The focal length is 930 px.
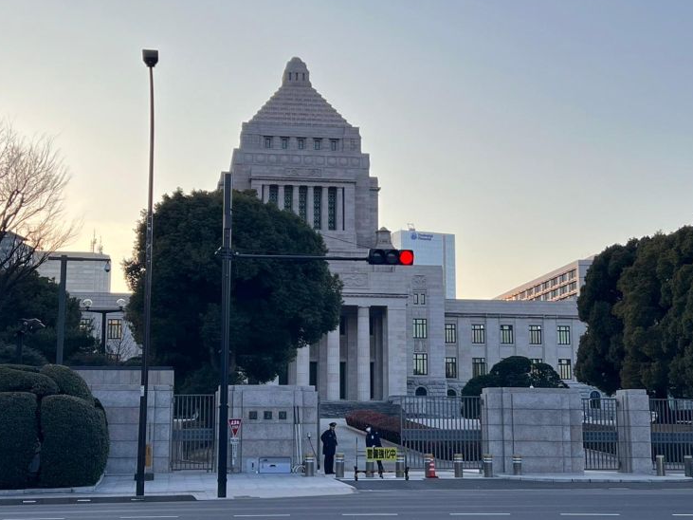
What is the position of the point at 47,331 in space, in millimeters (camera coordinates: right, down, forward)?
(-18567, 4452, 57965)

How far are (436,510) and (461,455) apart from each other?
1149 cm

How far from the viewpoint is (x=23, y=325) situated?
31.9 meters

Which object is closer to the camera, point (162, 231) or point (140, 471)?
point (140, 471)

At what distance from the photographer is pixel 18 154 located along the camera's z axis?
119 ft

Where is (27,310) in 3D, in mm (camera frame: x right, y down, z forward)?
(-20003, 3177, 58389)

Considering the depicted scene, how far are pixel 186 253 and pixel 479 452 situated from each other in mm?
23902

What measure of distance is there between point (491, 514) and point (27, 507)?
1048 centimetres

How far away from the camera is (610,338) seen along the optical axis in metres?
60.6

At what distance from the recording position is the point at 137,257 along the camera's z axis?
5488 centimetres

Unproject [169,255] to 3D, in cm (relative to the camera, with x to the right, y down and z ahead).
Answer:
(-991, -24, 5208)

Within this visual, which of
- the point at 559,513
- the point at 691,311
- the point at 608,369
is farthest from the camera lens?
the point at 608,369

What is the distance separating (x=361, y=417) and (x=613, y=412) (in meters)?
24.8

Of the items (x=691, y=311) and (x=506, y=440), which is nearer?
(x=506, y=440)

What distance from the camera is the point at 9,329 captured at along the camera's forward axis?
5451cm

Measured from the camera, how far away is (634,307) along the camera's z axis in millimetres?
56478

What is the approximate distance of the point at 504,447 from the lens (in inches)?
1213

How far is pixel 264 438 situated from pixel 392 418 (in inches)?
845

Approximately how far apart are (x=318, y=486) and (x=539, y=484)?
21.9ft

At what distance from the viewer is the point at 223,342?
2411 cm

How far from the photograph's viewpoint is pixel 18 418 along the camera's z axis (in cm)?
2475

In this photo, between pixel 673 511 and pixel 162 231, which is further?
pixel 162 231

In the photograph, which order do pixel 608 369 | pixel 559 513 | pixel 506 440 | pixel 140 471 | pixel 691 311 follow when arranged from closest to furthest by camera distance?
pixel 559 513 < pixel 140 471 < pixel 506 440 < pixel 691 311 < pixel 608 369
